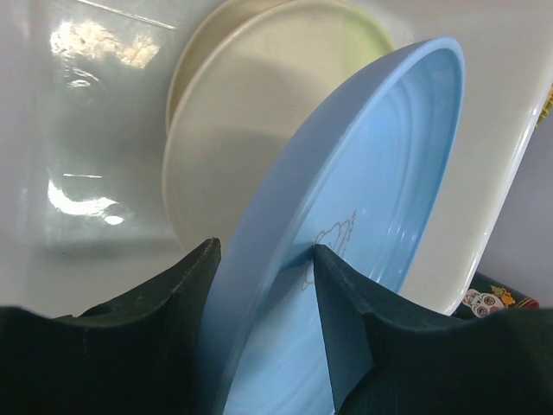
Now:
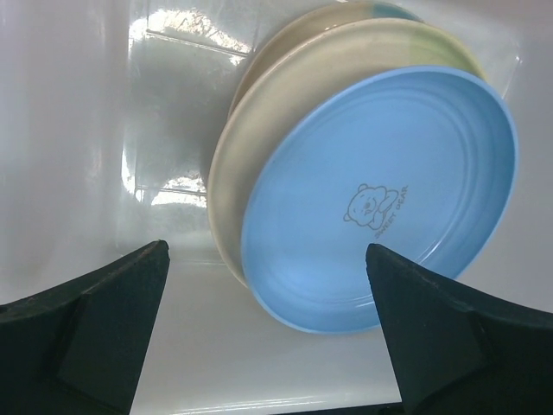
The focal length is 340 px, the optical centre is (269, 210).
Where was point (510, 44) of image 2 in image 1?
[405, 36]
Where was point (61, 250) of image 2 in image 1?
out of view
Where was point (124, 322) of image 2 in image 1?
on the gripper
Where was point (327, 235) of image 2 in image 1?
hidden
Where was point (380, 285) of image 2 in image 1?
on the gripper
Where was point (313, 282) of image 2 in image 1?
hidden
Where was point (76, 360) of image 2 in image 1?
on the gripper
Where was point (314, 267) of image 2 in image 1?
hidden
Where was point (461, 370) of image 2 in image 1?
on the gripper
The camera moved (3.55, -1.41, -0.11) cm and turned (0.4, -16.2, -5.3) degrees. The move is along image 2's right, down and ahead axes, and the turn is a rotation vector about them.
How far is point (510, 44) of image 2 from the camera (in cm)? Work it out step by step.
In image 1: (405, 36)
Lens distortion: small
Corrected for the turn = (405, 36) rotated by (-0.4, 16.2, 5.3) degrees = (554, 28)
Shift in x = 554 - 510 = 44 px
Pixels from centre = 554 - 269 = 285 px
Depth = (focal length * move right - pixels from centre * move ahead) / shift = (340 * 3.55 - 285 * (-0.11)) / 44 = (1207 - (-31.35)) / 44 = 1238.35 / 44 = 28.1 cm
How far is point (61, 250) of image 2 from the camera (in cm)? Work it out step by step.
In image 1: out of view, so can't triangulate
Depth ~ 26.8 cm
